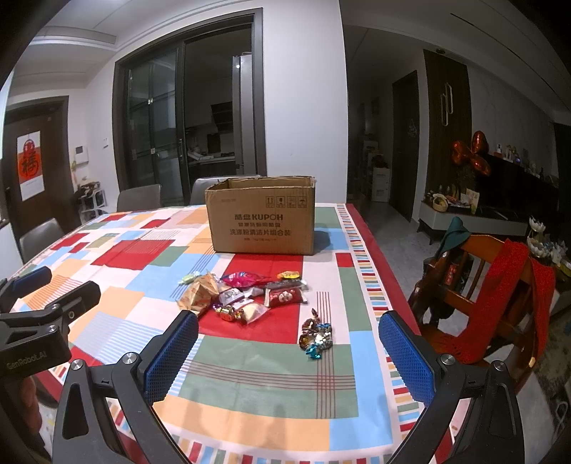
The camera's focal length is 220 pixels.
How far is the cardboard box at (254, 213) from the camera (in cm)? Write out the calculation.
True size ≈ 23.0 cm
Edge pixels: (207, 213), (314, 215)
Size in the image = √((314 - 207)² + (215 - 213)²) = 107 px
Depth = focal length × true size / size in the image = 220 × 23.0 / 107 = 47.3 cm
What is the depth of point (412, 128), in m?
2.319
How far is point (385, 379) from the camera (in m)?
0.208
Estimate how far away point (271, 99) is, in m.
1.318
